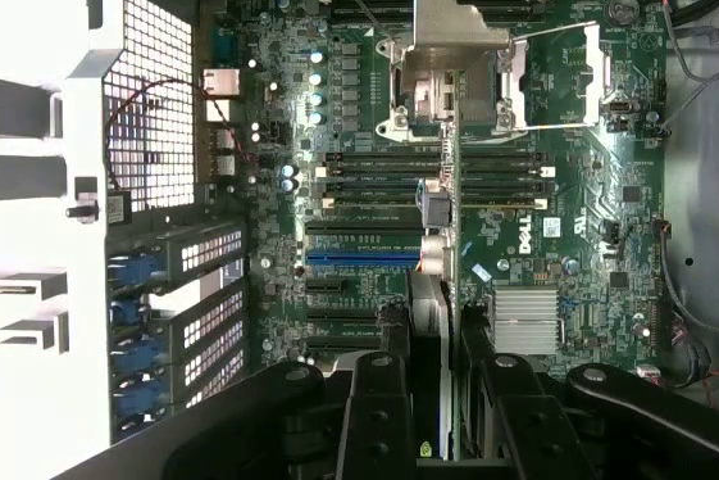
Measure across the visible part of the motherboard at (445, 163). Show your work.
Real span ≈ 29.8 cm
Endpoints: (217, 161), (661, 165)
Apparent span = √((661 - 217)² + (165 - 161)²) = 444 px
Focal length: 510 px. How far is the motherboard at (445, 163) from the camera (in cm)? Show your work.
Distance from the camera = focal length × real span / apparent span = 510 × 29.8 / 444 = 34.2 cm
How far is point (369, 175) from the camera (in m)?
0.346
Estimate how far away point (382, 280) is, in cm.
34.9
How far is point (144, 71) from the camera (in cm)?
25.9
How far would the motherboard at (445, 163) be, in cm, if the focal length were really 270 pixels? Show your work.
Distance from the camera = focal length × real span / apparent span = 270 × 29.8 / 444 = 18.1 cm
